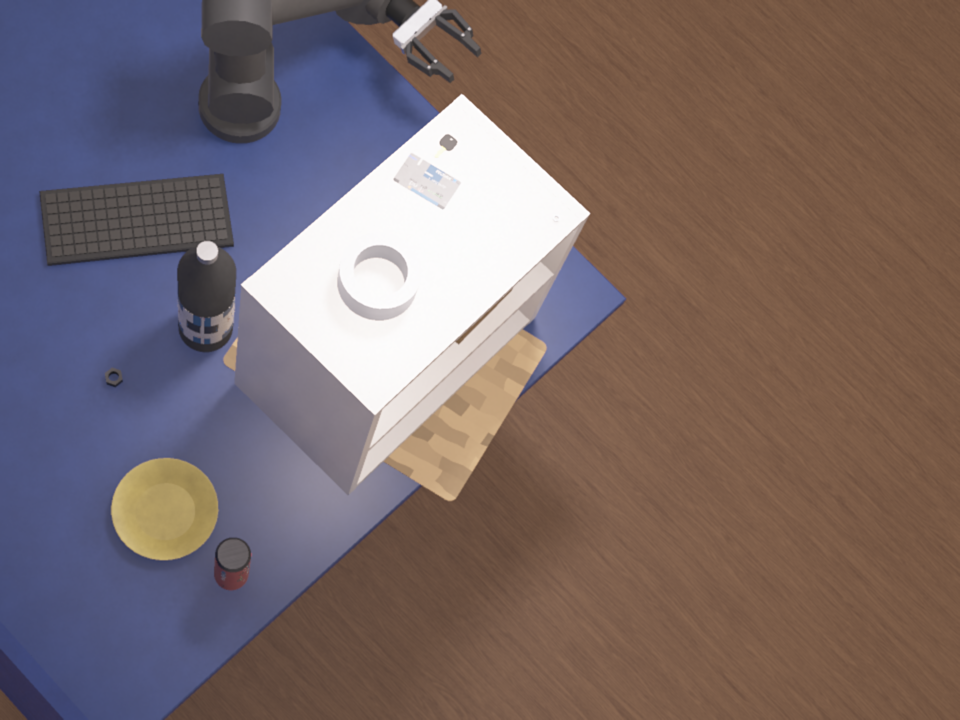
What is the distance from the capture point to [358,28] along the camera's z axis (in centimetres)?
383.5

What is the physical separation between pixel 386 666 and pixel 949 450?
134.6 centimetres

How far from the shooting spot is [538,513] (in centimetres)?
351.0

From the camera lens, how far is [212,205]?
2773mm

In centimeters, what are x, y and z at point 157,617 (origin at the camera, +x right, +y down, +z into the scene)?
(-49.1, 39.2, 254.4)

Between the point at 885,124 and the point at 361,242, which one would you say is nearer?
the point at 361,242

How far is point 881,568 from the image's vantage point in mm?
3592

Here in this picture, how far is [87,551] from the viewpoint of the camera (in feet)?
8.40

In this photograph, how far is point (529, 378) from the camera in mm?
2774

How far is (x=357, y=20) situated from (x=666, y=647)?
57.24 inches

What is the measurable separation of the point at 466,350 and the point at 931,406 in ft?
5.21

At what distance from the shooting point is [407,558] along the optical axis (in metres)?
3.43

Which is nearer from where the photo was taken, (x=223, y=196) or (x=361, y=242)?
(x=361, y=242)

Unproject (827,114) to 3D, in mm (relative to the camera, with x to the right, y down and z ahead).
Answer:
(823, -581, 3959)

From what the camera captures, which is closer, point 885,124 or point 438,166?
point 438,166

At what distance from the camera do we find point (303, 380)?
240.0 centimetres

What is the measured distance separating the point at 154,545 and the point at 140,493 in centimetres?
8.7
